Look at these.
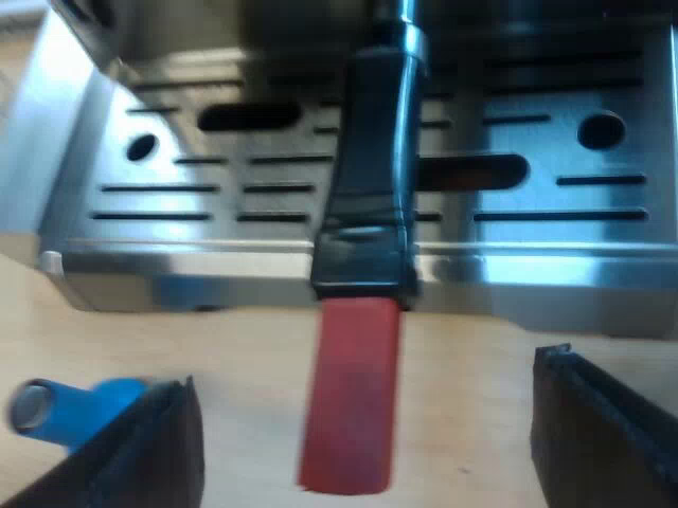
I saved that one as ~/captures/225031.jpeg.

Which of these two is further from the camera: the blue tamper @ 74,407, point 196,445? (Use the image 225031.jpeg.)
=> The blue tamper @ 74,407.
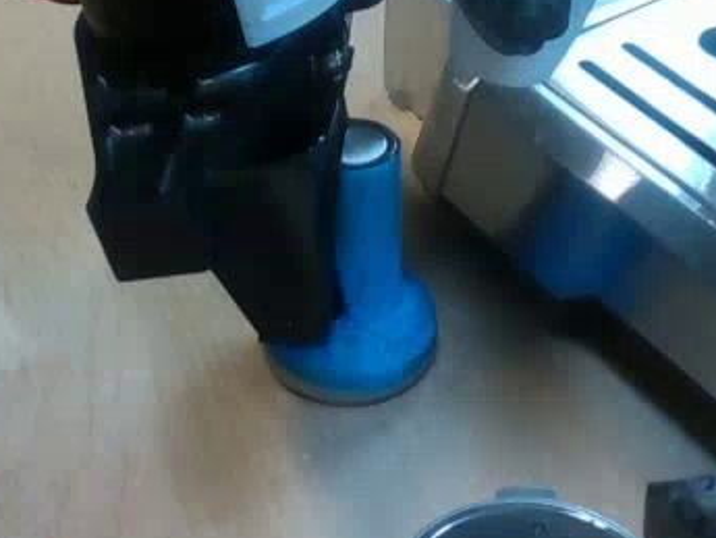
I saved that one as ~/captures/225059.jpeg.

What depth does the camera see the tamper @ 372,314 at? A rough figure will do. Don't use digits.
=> Three hundred forty-three millimetres.
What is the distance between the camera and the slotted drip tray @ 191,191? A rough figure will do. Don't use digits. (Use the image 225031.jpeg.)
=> Three hundred eighteen millimetres.
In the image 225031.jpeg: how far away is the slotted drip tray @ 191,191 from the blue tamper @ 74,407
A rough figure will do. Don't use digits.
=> One hundred thirteen millimetres.
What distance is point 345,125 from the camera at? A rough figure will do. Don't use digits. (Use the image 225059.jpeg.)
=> Three hundred twenty millimetres.
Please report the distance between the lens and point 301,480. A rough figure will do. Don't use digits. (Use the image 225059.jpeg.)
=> Three hundred thirty-one millimetres.
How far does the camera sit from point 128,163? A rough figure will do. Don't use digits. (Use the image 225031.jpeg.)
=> Three hundred thirty-four millimetres.
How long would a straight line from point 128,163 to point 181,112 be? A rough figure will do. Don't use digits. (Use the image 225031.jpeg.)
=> Thirty-eight millimetres.
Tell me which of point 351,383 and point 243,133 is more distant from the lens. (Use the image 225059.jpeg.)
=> Point 351,383.
